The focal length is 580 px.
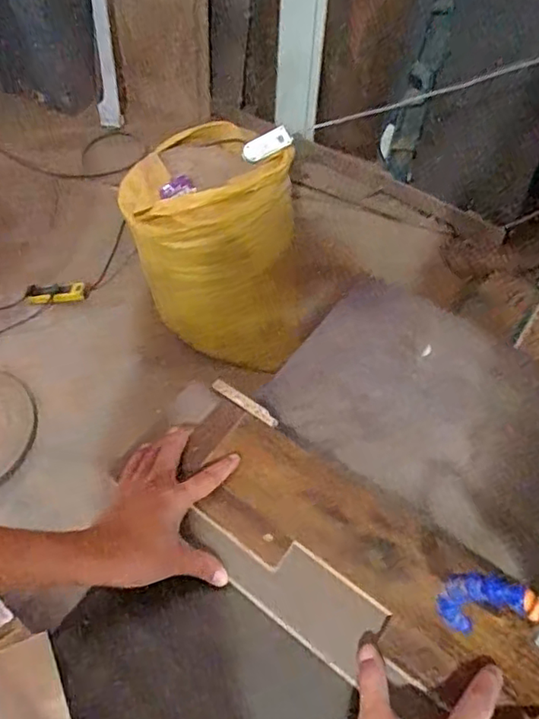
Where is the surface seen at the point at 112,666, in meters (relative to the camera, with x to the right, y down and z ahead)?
(-0.138, 0.266, 0.528)

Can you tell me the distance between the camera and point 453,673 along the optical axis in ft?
1.626

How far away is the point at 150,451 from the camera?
58.3cm

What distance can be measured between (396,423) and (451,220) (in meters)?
1.461

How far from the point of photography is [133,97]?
7.180ft

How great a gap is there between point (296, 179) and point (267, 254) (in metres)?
0.820

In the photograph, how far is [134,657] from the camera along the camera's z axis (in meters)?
0.534

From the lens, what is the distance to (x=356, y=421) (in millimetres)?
654

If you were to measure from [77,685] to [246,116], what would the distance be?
217.9 centimetres

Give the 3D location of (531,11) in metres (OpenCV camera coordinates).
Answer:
(0.633, -0.839, 1.361)

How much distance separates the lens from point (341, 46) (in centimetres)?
194.5

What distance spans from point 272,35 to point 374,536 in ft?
6.311

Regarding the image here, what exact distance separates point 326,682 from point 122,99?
7.293 ft

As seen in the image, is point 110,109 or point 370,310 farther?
point 110,109

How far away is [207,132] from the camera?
4.774 ft

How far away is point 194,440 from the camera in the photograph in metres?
0.595

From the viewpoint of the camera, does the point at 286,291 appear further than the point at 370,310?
Yes

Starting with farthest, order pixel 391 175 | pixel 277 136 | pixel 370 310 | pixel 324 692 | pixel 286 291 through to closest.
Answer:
pixel 391 175
pixel 286 291
pixel 277 136
pixel 370 310
pixel 324 692

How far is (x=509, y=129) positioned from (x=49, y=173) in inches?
67.54

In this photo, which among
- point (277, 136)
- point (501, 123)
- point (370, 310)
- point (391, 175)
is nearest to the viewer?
point (370, 310)

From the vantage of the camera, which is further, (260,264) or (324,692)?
(260,264)

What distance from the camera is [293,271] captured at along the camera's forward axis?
1.552m

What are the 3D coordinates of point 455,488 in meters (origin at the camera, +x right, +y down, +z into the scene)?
(0.188, 0.128, 0.617)
